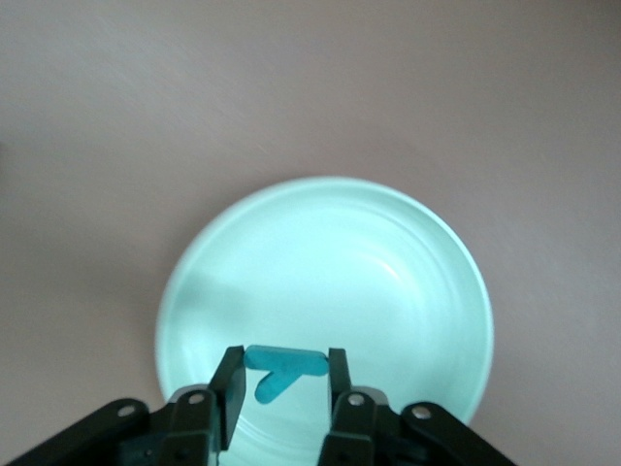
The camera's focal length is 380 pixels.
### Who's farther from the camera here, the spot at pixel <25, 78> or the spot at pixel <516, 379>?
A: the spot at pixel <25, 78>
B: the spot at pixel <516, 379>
B: the spot at pixel <516, 379>

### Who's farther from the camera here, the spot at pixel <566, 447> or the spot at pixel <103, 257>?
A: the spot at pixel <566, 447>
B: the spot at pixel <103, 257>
A: the spot at pixel <566, 447>

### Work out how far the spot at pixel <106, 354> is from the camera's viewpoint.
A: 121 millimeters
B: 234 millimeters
B: 234 millimeters

